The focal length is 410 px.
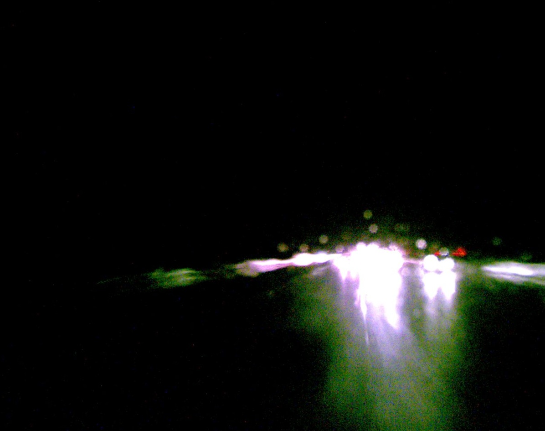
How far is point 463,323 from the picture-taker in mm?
8672

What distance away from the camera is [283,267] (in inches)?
1497

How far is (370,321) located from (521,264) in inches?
644

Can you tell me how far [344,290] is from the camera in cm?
1792

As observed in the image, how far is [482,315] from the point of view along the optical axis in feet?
31.5

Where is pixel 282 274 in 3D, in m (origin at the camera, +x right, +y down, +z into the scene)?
(0.77, 4.58, 32.44)

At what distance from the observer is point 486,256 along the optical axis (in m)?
28.7

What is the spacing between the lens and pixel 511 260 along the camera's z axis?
23360 mm

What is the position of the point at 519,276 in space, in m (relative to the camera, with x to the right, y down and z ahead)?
(13.74, 3.28, 21.12)

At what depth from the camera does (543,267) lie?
18.4 metres

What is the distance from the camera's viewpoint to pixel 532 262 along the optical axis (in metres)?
20.3

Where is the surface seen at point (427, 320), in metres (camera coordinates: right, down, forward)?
(3.69, 2.49, 9.37)

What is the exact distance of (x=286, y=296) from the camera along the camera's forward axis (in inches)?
646
